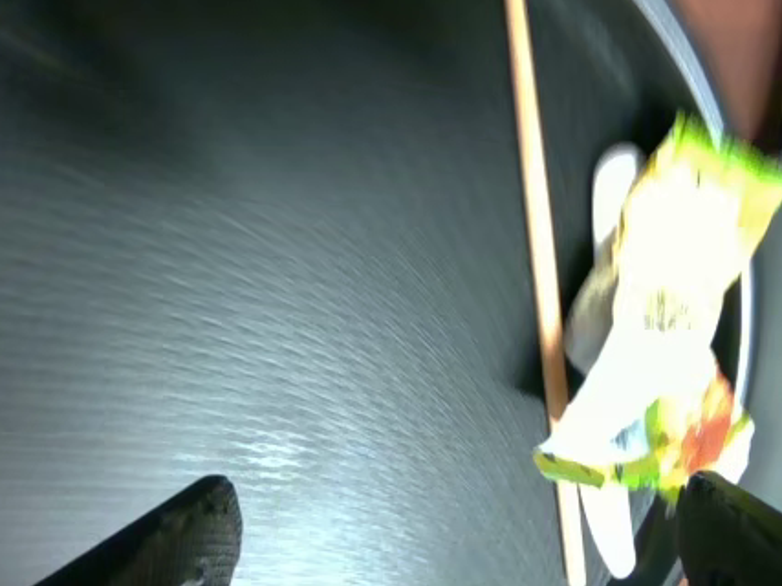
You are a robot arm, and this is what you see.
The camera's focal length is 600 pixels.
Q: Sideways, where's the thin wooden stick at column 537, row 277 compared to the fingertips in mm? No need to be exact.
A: right 27 millimetres
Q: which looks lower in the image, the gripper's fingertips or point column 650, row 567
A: point column 650, row 567
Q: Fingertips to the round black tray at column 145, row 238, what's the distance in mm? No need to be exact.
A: about 112 millimetres
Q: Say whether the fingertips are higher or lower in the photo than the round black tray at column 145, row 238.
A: lower
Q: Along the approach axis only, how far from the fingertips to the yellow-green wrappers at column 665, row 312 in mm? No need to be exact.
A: about 108 millimetres
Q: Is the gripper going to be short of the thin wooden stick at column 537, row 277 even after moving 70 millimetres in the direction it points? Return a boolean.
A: true
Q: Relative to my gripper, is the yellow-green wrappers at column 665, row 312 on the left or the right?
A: right
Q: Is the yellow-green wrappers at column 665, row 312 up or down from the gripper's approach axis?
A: down
